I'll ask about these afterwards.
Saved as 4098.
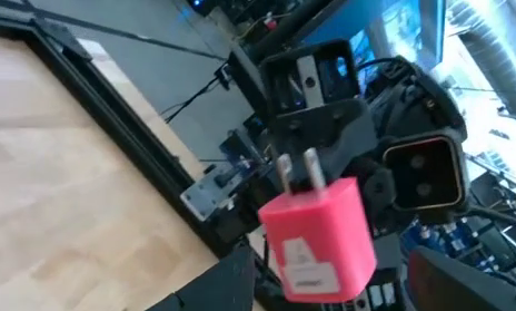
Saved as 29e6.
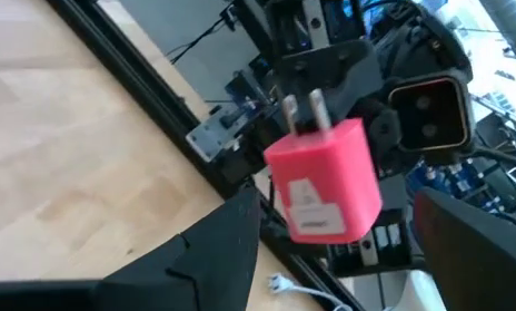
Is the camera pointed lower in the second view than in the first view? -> yes
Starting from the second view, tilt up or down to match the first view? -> up
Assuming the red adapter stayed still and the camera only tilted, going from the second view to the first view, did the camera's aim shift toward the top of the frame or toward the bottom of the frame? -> toward the top of the frame
